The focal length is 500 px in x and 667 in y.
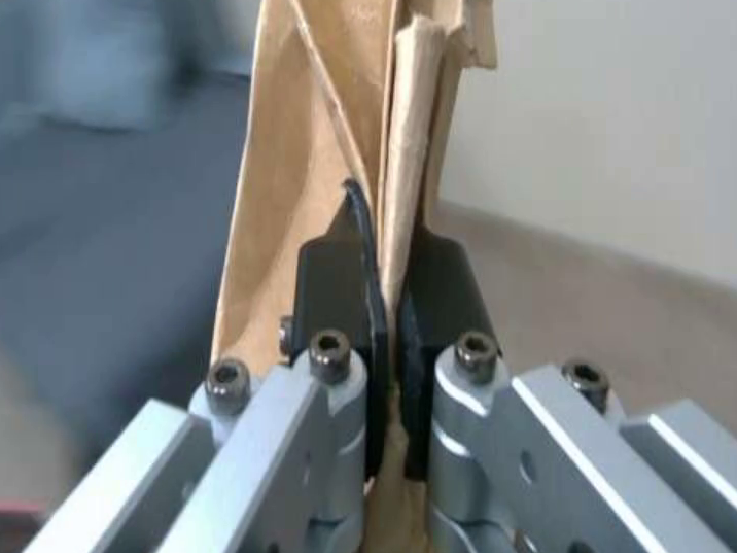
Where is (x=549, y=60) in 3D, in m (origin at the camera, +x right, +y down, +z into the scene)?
(0.316, -0.285, 0.892)

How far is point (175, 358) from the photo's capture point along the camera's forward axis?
0.744 metres

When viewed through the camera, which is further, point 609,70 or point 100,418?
point 609,70

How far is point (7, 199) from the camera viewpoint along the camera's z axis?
1236 mm

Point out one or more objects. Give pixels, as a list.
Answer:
- bag [355,26]

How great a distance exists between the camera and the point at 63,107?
4.347 ft

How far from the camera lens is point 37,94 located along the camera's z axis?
160.8 cm

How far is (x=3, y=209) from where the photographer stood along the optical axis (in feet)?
3.959

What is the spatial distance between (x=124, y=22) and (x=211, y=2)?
0.243 m

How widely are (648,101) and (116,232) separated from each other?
0.969 metres

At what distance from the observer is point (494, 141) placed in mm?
1042

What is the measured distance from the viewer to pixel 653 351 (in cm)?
84.9

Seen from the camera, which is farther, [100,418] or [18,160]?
[18,160]

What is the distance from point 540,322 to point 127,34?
1045 mm

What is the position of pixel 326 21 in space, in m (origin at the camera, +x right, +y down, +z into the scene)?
(-0.012, -0.054, 0.139)

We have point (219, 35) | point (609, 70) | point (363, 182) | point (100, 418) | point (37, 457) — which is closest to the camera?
point (363, 182)

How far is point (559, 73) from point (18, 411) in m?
1.365

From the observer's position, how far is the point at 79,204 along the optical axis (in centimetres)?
109.2
